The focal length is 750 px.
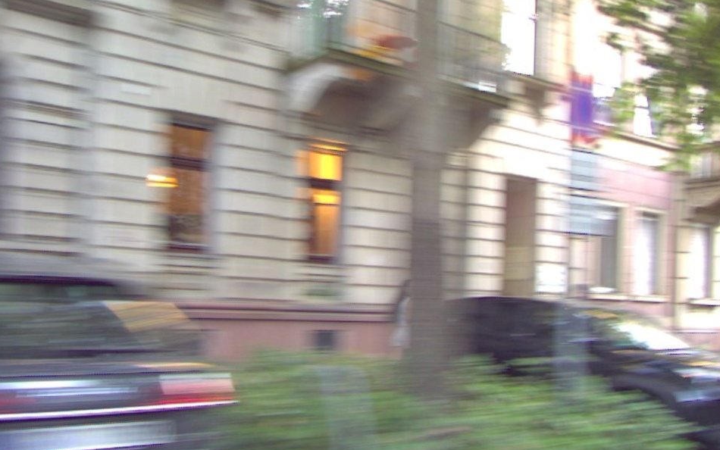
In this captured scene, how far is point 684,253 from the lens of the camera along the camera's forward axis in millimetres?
19875

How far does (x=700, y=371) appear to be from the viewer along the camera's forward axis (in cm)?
732

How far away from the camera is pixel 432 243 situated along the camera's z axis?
541 centimetres

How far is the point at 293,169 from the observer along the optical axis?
465 inches

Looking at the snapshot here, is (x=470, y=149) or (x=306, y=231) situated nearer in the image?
(x=306, y=231)

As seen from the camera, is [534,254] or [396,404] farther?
[534,254]

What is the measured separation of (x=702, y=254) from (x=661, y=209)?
7.30 feet

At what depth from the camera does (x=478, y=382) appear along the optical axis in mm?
7238

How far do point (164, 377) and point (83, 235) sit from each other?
679 centimetres

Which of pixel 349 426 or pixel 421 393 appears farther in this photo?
pixel 421 393

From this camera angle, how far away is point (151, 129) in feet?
33.0

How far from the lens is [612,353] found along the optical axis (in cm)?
785

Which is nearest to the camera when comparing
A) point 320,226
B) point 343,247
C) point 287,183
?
point 287,183

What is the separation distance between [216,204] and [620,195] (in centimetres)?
1094

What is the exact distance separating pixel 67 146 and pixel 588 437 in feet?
23.2

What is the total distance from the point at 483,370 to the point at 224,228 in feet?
15.6

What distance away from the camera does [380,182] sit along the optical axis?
13138 mm

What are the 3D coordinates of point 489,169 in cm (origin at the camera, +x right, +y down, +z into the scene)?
(240, -98, 1494)

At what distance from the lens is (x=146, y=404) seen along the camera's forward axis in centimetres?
316

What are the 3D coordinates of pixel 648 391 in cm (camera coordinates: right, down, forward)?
(279, 159, 771)

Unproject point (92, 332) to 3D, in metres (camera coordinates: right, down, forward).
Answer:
(-1.21, 0.46, 3.22)

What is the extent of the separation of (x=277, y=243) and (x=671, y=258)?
1193 centimetres

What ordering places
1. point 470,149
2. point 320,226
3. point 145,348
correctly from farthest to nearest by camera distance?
point 470,149 > point 320,226 > point 145,348
